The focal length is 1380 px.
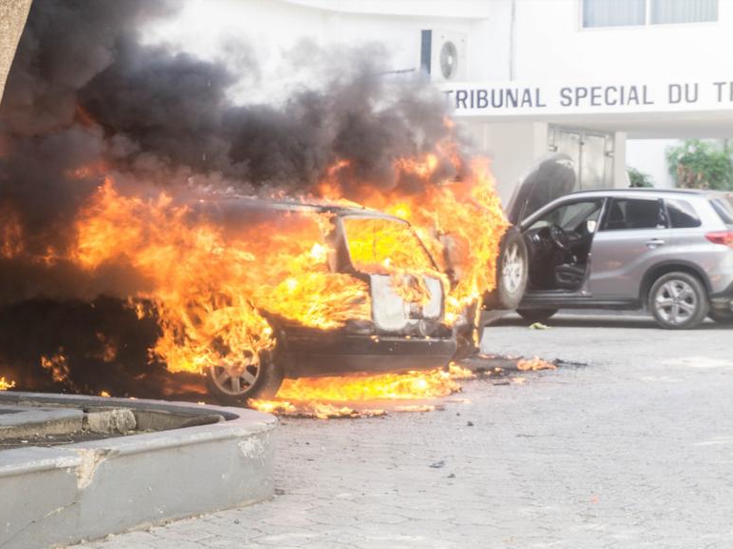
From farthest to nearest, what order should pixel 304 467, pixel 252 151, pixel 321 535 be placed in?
pixel 252 151 → pixel 304 467 → pixel 321 535

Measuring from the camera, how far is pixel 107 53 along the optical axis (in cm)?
1048

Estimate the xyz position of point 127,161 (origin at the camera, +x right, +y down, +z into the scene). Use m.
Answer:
(-1.84, -0.87, 10.62)

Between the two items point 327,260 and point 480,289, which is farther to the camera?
point 480,289

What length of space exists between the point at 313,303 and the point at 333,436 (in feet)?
4.18

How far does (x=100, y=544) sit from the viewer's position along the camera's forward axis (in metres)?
5.92

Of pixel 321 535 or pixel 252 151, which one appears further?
pixel 252 151

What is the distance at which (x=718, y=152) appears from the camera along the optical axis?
127ft

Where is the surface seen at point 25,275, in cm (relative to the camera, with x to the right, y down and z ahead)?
(-259, 1, 1044)

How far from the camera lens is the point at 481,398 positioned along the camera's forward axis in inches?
436

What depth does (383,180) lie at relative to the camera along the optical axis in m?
12.0

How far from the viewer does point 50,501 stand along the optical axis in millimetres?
5756

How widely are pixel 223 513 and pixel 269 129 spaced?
5791 mm

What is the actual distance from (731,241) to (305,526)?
11.7 meters

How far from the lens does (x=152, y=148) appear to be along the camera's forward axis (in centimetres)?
1092

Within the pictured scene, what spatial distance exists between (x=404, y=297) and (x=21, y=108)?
3.14 m

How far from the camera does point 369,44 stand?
13536mm

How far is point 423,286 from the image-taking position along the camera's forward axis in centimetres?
1057

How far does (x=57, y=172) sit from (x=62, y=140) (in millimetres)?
238

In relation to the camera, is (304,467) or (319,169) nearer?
(304,467)

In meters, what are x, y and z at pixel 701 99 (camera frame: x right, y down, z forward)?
(5.38, -2.81, 22.34)

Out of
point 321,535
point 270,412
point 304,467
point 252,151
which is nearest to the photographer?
point 321,535

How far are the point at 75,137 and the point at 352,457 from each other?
3606mm
